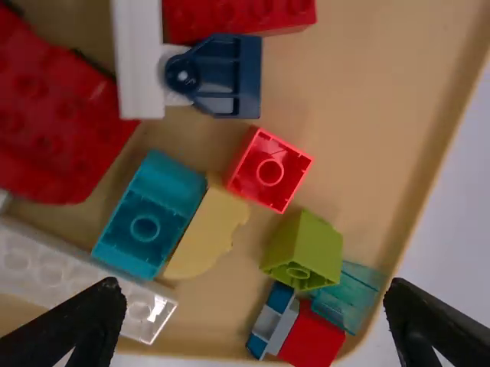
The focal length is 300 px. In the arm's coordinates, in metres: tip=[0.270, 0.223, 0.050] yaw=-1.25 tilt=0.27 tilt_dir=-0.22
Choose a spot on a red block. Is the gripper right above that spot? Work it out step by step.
Red block: pixel (269, 170)
Spot straight below the gripper: (237, 232)
Gap right in the picture ≈ 0.018 m
Gap up in the picture ≈ 0.029 m
Picture right, in the arm's axes = (cos(yaw), sin(yaw)) = (cos(-1.25), sin(-1.25)) = (0.315, -0.949)
Picture up, in the arm's axes = (-sin(yaw), cos(yaw)) = (0.949, 0.315)
Move = gap right · picture right + gap up · picture up = 0.018 · (0.315, -0.949) + 0.029 · (0.949, 0.315) = (0.033, -0.008) m
New position = tip + move = (0.270, 0.223) + (0.033, -0.008) = (0.303, 0.215) m
Distance to move = √(0.033² + (-0.008)²) = 0.034 m
Lined up (within 0.02 m)? 0.034 ≥ 0.02, so no
